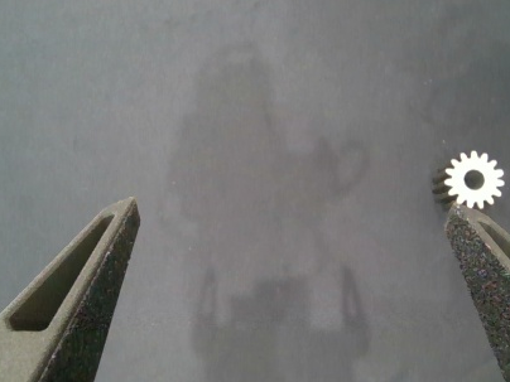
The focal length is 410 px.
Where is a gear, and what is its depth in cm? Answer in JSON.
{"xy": [474, 180], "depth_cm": 30.3}
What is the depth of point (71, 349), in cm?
7.8
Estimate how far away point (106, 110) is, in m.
0.33
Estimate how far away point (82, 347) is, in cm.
8.4
